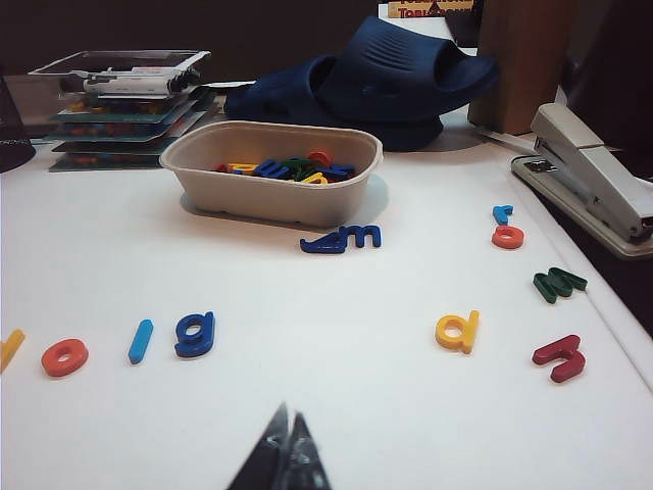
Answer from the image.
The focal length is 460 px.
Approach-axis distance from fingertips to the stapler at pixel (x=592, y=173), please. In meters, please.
0.274 m
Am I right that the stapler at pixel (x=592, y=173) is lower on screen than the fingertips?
no
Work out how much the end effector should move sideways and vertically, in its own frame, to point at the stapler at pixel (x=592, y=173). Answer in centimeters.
right 20.2 cm; down 5.9 cm
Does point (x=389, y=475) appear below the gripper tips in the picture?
yes
